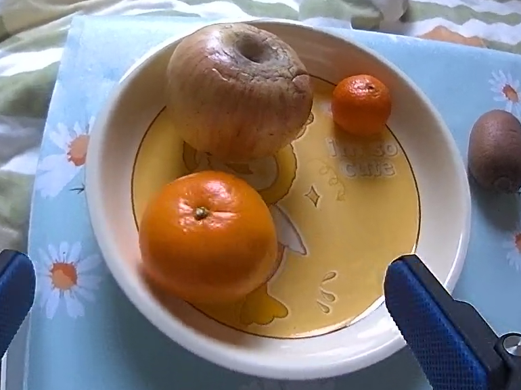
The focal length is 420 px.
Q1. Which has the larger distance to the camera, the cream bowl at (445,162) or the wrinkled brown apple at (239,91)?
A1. the cream bowl

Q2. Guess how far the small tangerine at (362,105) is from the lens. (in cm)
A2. 21.9 centimeters

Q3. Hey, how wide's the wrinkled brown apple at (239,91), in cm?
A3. 6.7 centimeters

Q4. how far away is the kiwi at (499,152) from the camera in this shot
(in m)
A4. 0.216 meters

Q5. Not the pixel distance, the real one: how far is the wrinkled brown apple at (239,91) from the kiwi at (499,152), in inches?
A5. 6.9 inches

